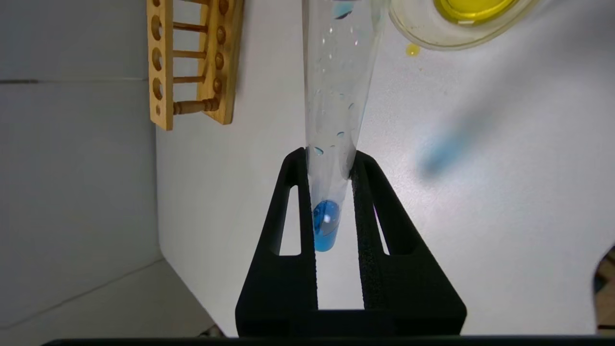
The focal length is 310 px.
The yellow drop at x=411, y=49 appears at a camera distance of 0.226 metres.
Out of the spot at pixel x=227, y=210 and the spot at pixel x=519, y=307, closest to the camera is the spot at pixel x=519, y=307.
The depth at the spot at pixel x=253, y=174 is 0.393 metres.
As far as I can tell, the spot at pixel x=59, y=129 is 0.465 metres from the camera.
The camera sees the spot at pixel x=500, y=122 at a depth of 0.198 metres.
The spot at pixel x=576, y=164 sits 0.177 metres from the camera.
Measured from the camera, the spot at pixel x=60, y=84 is 0.441 metres away.
